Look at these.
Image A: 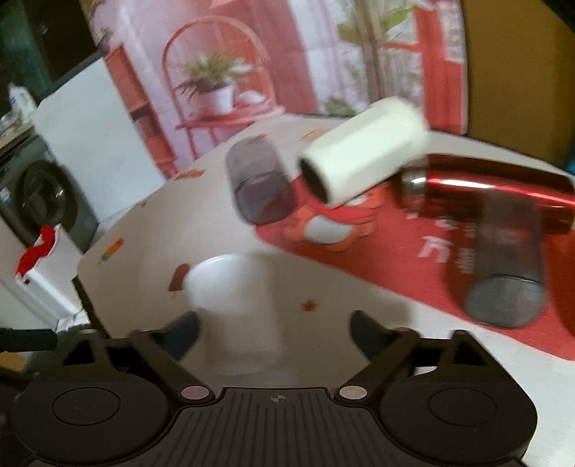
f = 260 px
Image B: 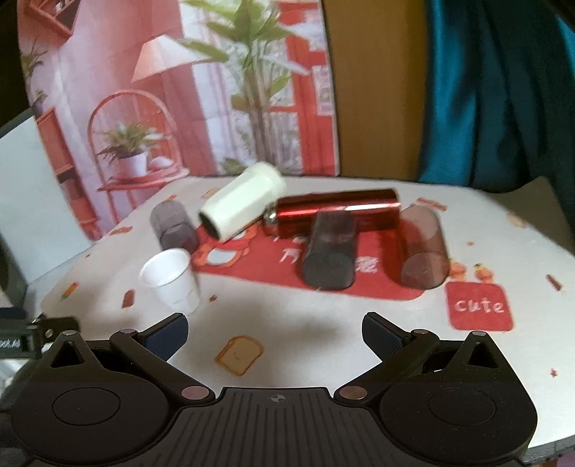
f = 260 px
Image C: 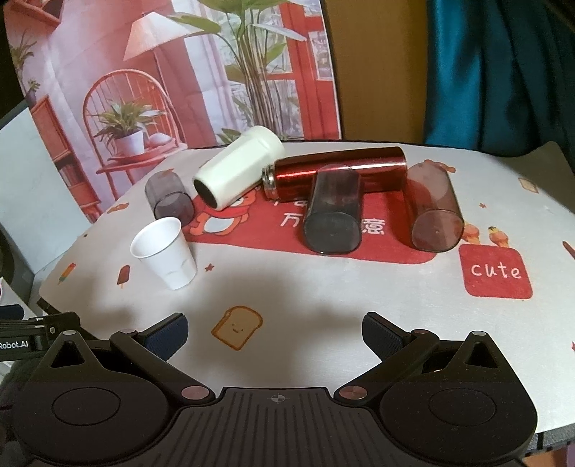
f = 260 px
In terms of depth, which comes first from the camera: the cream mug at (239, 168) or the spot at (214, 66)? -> The cream mug at (239, 168).
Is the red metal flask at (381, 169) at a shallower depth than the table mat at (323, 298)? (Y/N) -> N.
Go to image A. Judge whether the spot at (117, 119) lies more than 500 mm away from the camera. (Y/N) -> Y.
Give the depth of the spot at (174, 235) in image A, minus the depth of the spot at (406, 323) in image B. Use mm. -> 65 mm.
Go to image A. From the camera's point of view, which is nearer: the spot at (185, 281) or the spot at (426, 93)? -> The spot at (185, 281).
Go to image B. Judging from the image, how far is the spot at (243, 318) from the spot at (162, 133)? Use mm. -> ~755 mm.
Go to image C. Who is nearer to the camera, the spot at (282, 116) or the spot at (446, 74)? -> The spot at (446, 74).
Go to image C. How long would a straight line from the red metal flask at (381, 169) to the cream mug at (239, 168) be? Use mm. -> ~199 mm.
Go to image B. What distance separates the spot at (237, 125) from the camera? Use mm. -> ~746 mm.
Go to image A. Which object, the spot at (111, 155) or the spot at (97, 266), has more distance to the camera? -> The spot at (111, 155).
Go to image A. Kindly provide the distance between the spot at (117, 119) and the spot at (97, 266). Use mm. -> ~1470 mm.
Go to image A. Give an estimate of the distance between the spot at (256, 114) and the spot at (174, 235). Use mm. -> ~581 mm.
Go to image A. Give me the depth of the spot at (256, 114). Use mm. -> ~747 mm.
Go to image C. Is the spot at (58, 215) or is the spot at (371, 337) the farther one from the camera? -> The spot at (58, 215).
